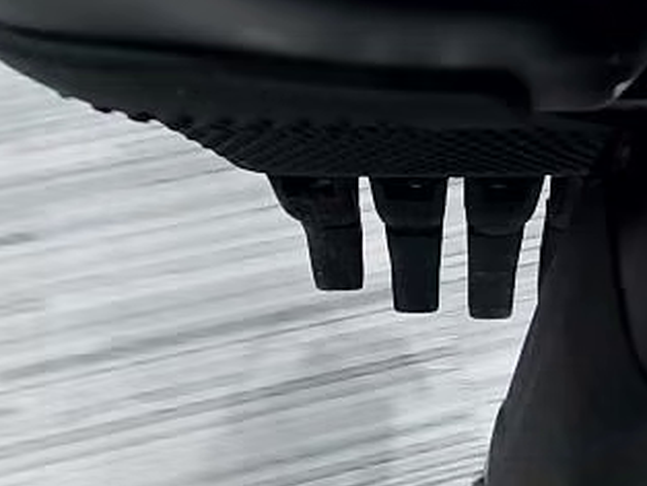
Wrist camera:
Of the spot at pixel (46, 283) and the spot at pixel (617, 408), the shallower in depth is the spot at pixel (617, 408).
The z-distance from the camera to the spot at pixel (266, 143) is 8.4 centimeters.
Measured point to point, the spot at pixel (617, 408) and the spot at pixel (254, 279) are 52.6 centimeters apart.
The actual distance between the spot at pixel (266, 143) and the spot at pixel (180, 190) is close to 53.4 centimeters.
Looking at the spot at pixel (180, 190) and the spot at pixel (460, 112), the camera sits closer to the spot at pixel (460, 112).
